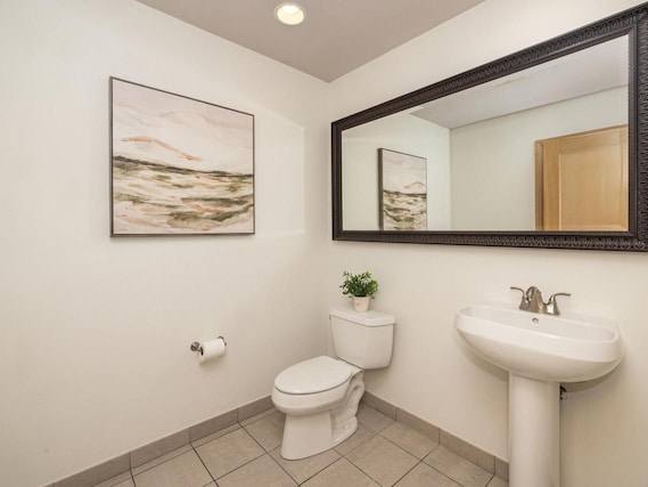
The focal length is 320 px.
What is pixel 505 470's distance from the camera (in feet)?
5.02

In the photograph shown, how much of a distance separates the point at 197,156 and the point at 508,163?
63.4 inches

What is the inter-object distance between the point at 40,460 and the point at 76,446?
125mm

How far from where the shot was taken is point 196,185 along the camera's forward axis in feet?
5.92

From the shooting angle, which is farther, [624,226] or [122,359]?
[122,359]

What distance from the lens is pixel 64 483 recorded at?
4.82 feet

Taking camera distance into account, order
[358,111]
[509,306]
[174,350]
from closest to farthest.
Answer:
[509,306] < [174,350] < [358,111]

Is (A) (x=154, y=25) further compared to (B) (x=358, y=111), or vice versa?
(B) (x=358, y=111)

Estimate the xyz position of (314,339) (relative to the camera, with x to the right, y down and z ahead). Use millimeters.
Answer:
(-67, 718, 2421)

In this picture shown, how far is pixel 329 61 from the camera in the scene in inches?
84.4

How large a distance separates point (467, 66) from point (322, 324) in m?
1.90

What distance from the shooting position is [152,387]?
1707mm

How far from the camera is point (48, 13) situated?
4.64ft

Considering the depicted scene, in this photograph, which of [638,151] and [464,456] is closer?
[638,151]

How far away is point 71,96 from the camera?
147cm

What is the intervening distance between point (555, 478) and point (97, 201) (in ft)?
7.64

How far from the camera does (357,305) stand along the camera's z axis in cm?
206

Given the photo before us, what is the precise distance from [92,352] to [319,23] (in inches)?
80.2

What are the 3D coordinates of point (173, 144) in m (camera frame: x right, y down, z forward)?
(-0.80, -0.53, 1.73)

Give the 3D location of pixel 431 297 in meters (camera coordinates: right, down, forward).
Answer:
(0.61, 0.30, 1.82)

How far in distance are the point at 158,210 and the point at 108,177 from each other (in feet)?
0.85

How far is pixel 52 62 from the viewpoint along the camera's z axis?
1426 mm

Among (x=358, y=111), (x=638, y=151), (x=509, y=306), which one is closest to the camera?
(x=638, y=151)
